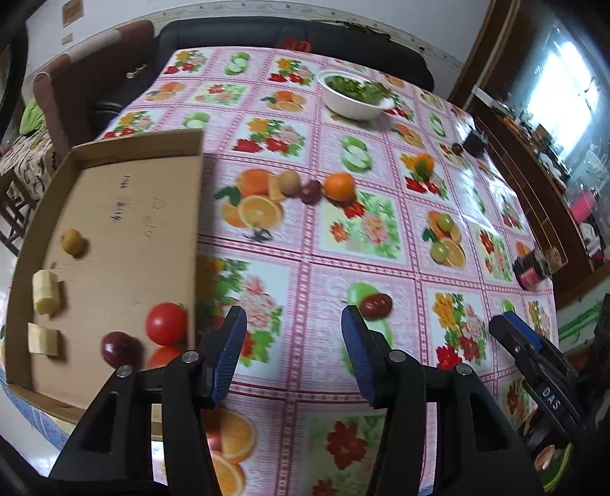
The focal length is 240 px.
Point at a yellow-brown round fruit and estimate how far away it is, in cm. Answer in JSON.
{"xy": [289, 178], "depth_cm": 23.9}
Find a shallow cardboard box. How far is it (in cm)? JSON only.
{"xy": [130, 192], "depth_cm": 21.2}
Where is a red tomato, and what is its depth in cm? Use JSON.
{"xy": [166, 321], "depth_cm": 13.5}
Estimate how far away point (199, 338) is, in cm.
16.4
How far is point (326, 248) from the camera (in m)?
0.226
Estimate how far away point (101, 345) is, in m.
0.131
